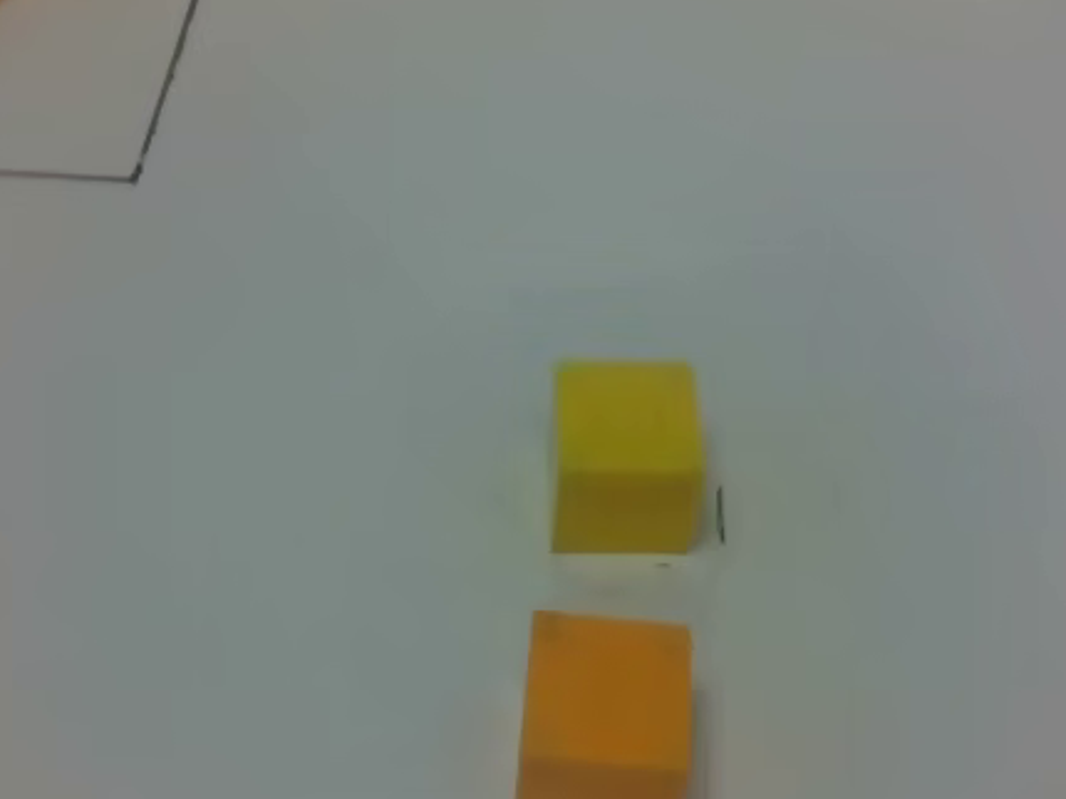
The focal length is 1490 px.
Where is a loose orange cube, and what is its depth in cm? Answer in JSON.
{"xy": [606, 718], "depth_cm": 35.6}
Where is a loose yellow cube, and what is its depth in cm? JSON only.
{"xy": [625, 457], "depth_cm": 40.3}
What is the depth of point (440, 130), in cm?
54.9
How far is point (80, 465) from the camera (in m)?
0.448
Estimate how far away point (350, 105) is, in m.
0.557
